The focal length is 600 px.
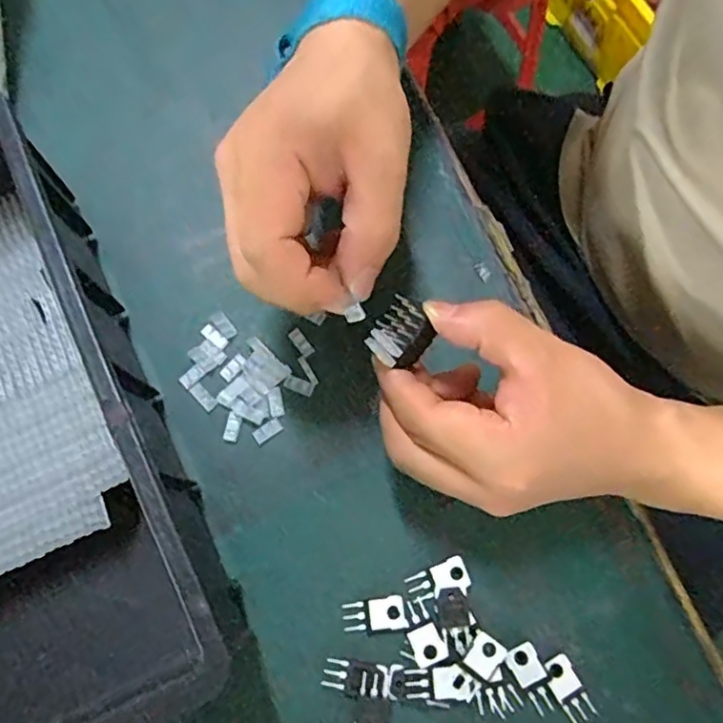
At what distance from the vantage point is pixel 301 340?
33.7cm

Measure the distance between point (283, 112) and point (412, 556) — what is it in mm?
214

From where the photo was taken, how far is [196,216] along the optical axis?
0.360 meters

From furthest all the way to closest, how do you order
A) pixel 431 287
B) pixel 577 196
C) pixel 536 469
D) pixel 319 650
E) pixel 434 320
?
pixel 577 196
pixel 431 287
pixel 319 650
pixel 434 320
pixel 536 469

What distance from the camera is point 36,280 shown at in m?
0.322

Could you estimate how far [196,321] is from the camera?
343 millimetres

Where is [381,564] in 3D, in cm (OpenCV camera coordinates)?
(1.0, 10.4, 30.3)

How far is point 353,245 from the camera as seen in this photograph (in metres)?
0.255

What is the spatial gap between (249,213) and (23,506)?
0.181m

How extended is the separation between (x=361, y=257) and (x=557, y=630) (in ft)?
0.667

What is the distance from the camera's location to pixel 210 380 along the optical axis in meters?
0.333

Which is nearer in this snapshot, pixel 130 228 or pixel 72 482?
pixel 72 482

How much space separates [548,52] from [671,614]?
122.1 cm

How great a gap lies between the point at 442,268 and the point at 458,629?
19.3 centimetres

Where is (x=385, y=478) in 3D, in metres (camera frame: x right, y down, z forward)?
(0.013, 0.062, 0.316)

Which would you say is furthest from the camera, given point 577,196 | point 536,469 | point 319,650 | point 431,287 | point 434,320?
point 577,196

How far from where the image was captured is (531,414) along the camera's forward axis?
0.802 ft

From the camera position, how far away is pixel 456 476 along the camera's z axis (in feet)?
0.832

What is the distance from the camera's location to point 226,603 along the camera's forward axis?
0.990 ft

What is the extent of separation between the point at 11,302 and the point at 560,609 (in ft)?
1.050

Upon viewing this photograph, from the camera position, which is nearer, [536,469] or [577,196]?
[536,469]

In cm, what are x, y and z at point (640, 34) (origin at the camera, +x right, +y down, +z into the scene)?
(48.8, -56.9, 108.5)

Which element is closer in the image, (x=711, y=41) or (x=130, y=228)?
(x=711, y=41)
